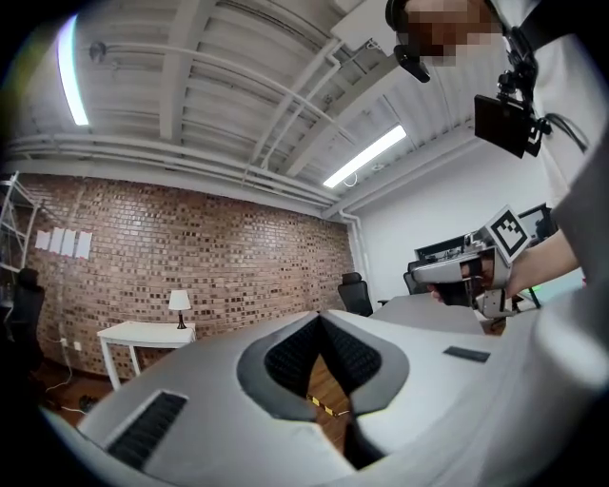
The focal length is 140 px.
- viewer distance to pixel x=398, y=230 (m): 2.39
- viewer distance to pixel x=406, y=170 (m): 1.71
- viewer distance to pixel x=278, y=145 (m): 1.72
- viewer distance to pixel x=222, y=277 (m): 1.47
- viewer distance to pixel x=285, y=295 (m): 1.92
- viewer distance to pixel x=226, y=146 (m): 1.55
